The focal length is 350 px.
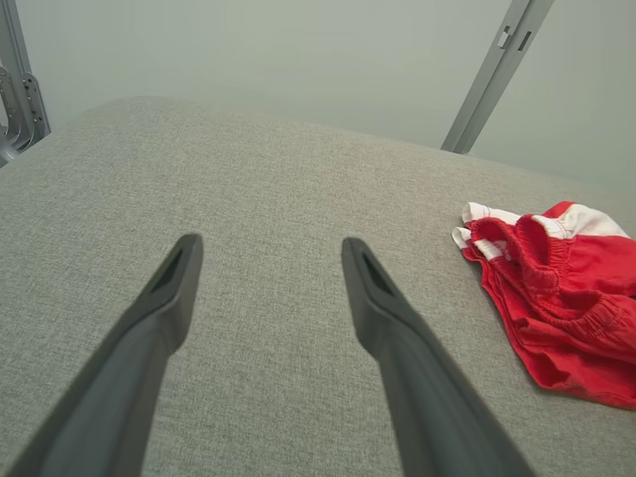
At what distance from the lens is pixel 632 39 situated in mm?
643

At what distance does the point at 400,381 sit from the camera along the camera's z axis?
2.99 inches

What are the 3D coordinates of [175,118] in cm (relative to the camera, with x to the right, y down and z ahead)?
(-15.8, -13.5, 36.8)

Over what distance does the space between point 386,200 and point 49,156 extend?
0.31 m

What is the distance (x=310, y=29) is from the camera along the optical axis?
0.60 metres

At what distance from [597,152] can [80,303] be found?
37.55 inches

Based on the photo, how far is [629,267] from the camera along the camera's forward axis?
256 millimetres

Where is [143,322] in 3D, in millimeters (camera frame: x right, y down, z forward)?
(-38, 19, 73)

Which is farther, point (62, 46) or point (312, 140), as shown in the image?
point (62, 46)

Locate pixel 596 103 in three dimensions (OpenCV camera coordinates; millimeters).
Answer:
(526, -257, 721)

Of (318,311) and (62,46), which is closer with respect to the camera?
(318,311)

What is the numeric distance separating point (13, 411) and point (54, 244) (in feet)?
0.36

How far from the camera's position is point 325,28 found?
23.74 inches

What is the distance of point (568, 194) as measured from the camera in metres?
0.44

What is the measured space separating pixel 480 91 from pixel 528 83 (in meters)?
0.08

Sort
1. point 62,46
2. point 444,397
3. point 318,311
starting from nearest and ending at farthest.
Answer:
point 444,397 < point 318,311 < point 62,46

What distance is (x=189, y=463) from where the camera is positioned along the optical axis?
156 millimetres

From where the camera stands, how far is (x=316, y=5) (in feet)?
1.88

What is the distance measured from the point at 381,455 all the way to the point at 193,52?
25.61 inches

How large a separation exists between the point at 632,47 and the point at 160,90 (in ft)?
2.78

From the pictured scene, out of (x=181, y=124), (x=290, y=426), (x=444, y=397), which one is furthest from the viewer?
(x=181, y=124)

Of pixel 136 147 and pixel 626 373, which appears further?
pixel 136 147

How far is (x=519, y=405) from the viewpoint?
0.716 feet
